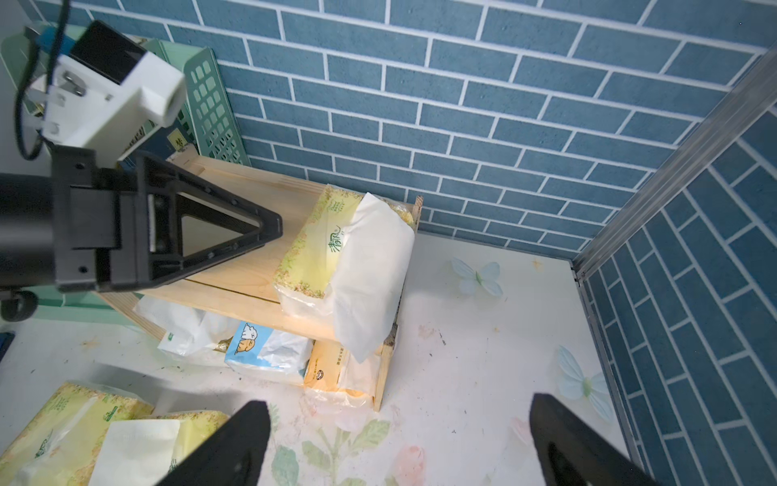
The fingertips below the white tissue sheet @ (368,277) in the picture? yes
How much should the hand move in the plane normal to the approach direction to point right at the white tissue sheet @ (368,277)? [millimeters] left: 21 mm, then down: 28 mm
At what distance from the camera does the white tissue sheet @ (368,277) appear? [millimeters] 221 mm
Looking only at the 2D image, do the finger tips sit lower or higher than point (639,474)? higher
